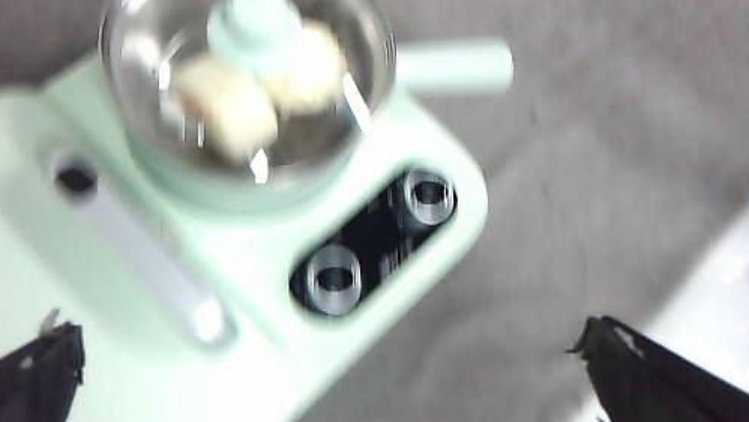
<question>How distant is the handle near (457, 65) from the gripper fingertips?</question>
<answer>31.6 centimeters</answer>
